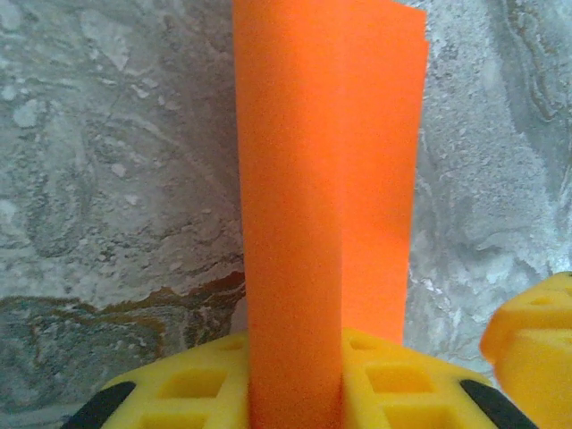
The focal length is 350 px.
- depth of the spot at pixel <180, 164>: 81 mm.
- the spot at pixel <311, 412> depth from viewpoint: 60 mm.
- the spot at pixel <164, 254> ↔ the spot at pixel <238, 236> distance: 19 mm.
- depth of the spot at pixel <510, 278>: 182 mm.
